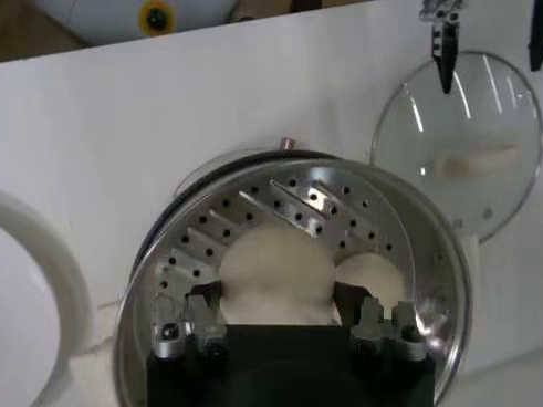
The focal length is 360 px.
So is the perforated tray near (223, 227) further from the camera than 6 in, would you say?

Yes.

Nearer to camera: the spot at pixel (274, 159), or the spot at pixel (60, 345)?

That would be the spot at pixel (274, 159).

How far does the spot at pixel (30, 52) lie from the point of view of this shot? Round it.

Around 39 in.

